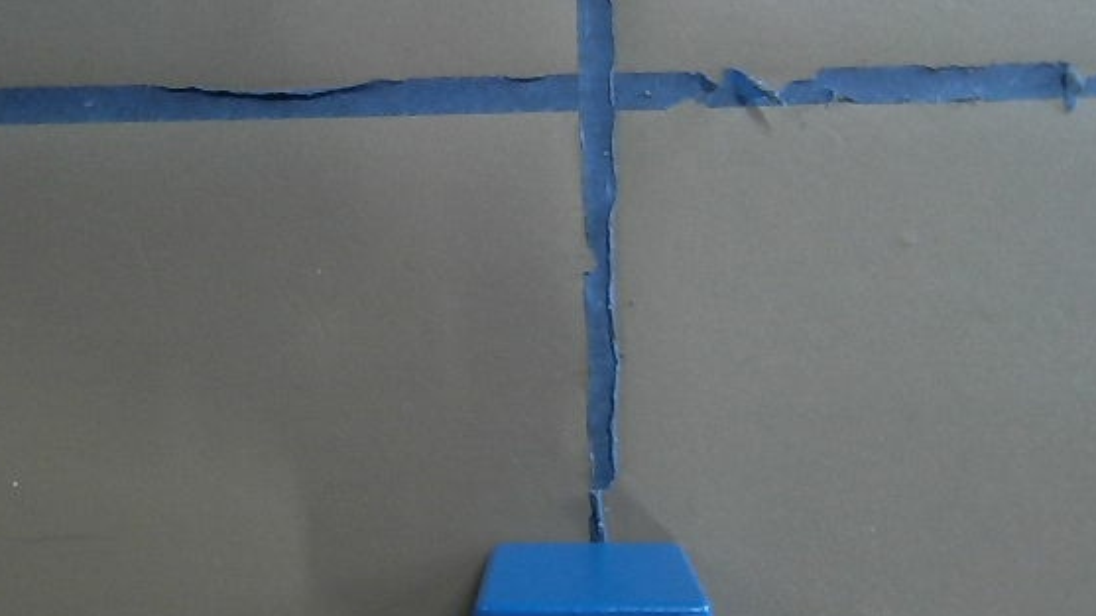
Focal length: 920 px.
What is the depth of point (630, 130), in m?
0.243
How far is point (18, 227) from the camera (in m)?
0.242
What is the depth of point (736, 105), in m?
0.243
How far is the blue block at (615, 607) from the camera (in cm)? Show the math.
Physical span ≈ 4.9 cm
Endpoints: (477, 607), (709, 607)
Span in pixels = 709 − 477 = 232 px
Distance = focal length × physical span ÷ span in pixels = 920 × 4.9 ÷ 232 = 19.4 cm
